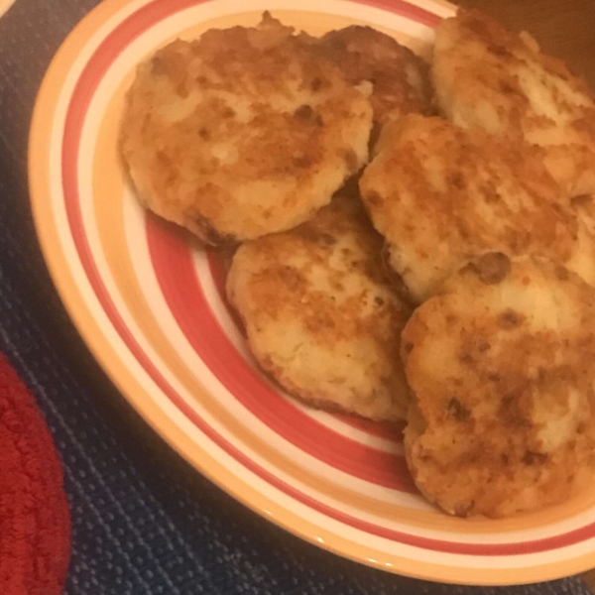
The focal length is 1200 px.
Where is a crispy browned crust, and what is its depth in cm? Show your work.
Pixel: (242, 132)
Edges: (123, 150), (371, 112)
Apparent size = sqrt((371 - 123)^2 + (150 - 112)^2) = 251 px
Actual size: about 8.7 cm
Depth = focal length * actual size / apparent size = 1200 * 8.7 / 251 = 41.6 cm
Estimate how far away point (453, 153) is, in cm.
42.4
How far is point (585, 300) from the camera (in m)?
0.411
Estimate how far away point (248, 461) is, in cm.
37.1
